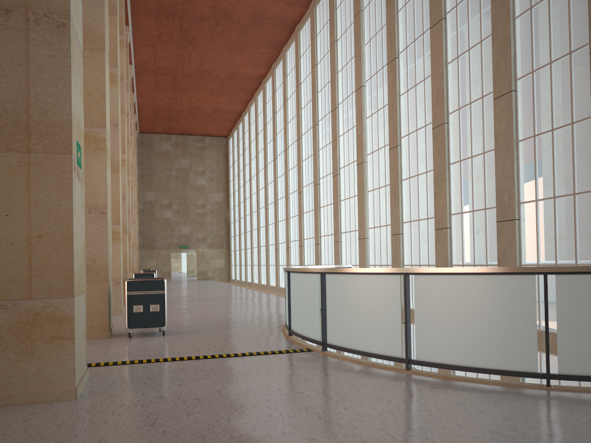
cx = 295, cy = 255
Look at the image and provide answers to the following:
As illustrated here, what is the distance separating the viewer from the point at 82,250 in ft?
27.2

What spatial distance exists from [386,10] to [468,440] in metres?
19.8

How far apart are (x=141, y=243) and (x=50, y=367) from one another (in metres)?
54.1

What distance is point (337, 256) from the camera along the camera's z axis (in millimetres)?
26832

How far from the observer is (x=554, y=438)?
5360 mm

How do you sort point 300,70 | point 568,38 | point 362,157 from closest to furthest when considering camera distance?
point 568,38
point 362,157
point 300,70

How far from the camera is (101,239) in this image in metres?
13.6

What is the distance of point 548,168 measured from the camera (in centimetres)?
1286

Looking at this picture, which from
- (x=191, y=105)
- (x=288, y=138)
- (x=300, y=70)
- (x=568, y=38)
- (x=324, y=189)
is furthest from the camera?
(x=191, y=105)

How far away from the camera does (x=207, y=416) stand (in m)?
6.38

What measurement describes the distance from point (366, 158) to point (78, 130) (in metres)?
16.9

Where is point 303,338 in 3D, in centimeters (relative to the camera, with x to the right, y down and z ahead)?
(19, 192, 1165)

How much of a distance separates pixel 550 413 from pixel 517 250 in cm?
836

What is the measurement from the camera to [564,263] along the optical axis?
488 inches

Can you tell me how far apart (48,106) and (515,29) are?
12.2 meters

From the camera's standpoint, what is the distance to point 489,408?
6.49 metres

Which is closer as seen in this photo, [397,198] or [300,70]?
[397,198]

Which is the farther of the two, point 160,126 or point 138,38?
point 160,126

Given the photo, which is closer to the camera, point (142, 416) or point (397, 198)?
point (142, 416)

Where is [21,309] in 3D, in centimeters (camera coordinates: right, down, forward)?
(-383, 76, 714)

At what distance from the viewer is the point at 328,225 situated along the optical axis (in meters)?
28.5

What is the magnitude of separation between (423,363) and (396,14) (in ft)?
54.0

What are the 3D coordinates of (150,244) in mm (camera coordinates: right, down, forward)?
(-16929, -1247, 59566)
